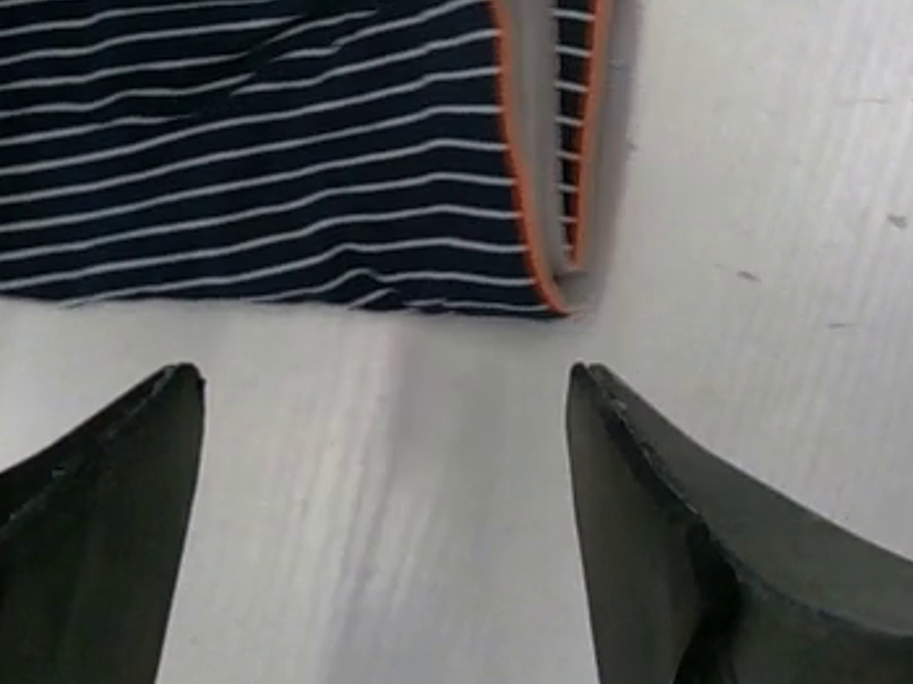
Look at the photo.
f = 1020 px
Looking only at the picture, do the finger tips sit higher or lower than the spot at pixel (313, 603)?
Higher.
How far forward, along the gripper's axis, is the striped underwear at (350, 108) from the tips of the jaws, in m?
0.081 metres.
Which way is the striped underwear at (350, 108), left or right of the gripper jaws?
Left.
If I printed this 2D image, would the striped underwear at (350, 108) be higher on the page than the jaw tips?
Yes.
